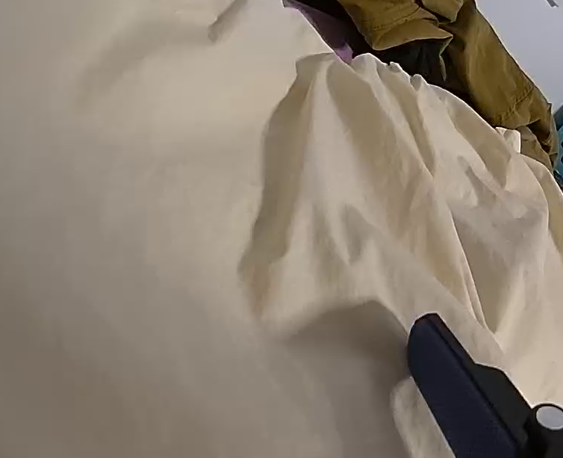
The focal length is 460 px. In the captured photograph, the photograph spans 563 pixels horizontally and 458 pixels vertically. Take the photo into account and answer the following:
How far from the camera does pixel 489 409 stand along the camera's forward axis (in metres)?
0.083

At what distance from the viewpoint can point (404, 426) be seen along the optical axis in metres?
0.108

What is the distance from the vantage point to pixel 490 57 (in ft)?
1.239

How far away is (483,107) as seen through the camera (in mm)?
376

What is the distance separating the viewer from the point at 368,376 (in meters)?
0.111

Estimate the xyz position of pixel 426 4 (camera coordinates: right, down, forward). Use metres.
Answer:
(0.123, -0.176, 0.328)

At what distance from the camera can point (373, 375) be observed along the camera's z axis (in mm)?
112

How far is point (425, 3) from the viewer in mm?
327

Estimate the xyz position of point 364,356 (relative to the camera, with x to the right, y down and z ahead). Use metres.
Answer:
(0.022, 0.032, 0.113)

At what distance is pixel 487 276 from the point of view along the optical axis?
0.545 ft

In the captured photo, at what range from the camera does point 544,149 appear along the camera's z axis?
0.468 meters
